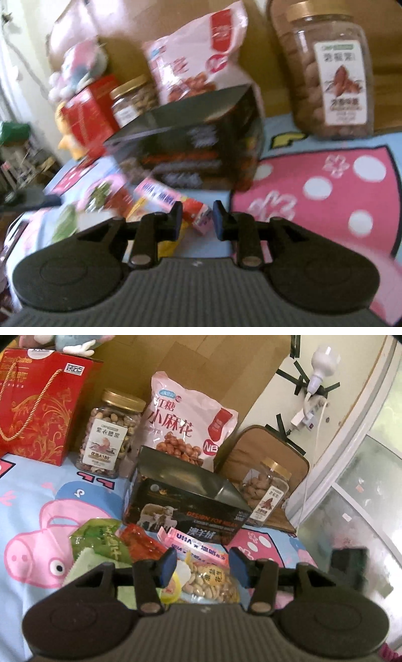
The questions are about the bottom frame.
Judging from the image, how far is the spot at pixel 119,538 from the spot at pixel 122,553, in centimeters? 3.2cm
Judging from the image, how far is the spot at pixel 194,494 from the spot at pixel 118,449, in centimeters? 16.8cm
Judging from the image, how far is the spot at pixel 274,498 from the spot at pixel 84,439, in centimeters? 43.9cm
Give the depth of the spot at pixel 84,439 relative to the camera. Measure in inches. 10.4in
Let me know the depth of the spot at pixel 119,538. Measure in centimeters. 22.2cm
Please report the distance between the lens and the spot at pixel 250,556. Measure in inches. 14.2in
